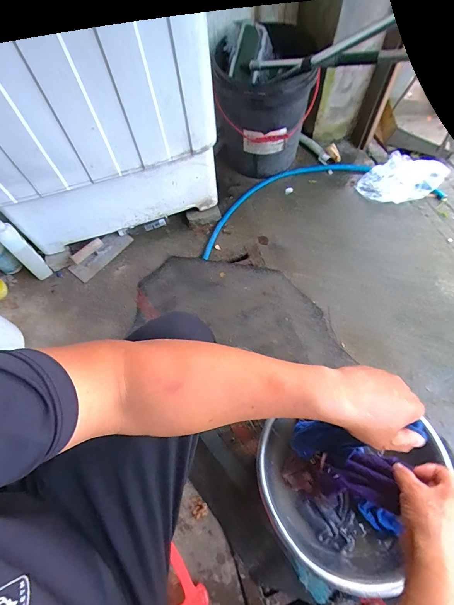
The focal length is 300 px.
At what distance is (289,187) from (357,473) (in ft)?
3.104

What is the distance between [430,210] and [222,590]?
1.320 metres

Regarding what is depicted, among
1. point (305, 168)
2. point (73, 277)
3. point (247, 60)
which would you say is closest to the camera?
point (247, 60)

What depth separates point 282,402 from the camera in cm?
30.0

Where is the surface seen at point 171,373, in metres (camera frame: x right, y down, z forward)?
(-0.052, 0.066, 0.283)

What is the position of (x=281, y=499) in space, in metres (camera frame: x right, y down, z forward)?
(0.127, 0.460, 0.704)

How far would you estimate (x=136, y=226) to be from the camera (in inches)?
40.90

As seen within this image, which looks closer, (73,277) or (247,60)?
(247,60)

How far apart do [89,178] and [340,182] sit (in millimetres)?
870

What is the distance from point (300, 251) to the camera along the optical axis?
1.048 m

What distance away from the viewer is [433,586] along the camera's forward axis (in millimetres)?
319

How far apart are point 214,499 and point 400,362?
0.632 meters

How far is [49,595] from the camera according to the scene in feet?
0.665

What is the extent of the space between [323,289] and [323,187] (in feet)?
1.362

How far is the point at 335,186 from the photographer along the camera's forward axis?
44.64 inches

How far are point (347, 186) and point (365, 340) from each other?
23.29 inches

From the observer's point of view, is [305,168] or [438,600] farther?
[305,168]

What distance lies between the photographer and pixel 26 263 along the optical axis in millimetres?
981

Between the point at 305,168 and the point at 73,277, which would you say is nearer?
the point at 73,277

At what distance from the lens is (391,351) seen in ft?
2.908

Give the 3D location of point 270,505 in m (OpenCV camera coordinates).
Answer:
(0.095, 0.441, 0.656)

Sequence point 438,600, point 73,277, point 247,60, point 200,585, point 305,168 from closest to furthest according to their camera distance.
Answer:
1. point 438,600
2. point 200,585
3. point 247,60
4. point 73,277
5. point 305,168

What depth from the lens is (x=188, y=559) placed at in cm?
70.9
